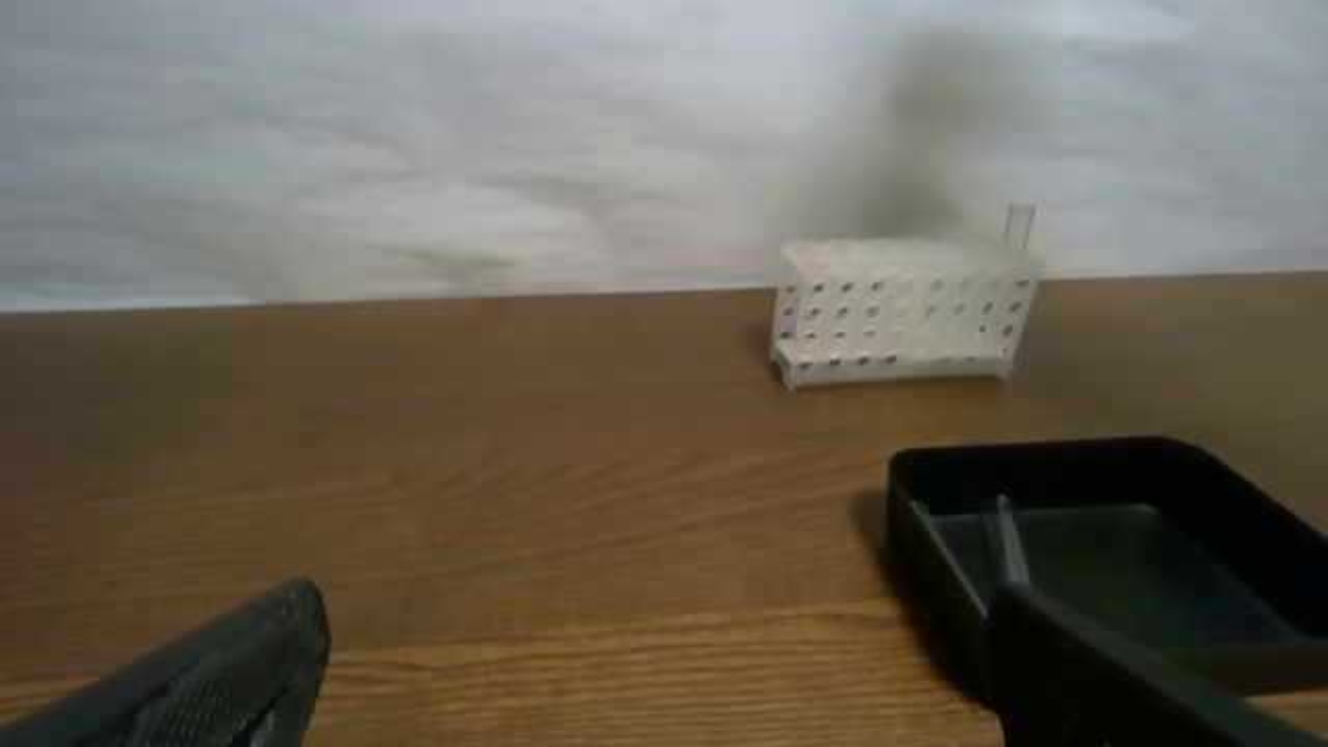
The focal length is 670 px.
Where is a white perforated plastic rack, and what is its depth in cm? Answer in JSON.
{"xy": [897, 308], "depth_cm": 47.4}
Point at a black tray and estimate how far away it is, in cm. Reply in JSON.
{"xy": [1169, 550], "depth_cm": 35.2}
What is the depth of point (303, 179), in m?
0.554
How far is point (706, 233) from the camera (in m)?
0.624
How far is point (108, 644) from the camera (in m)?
0.292
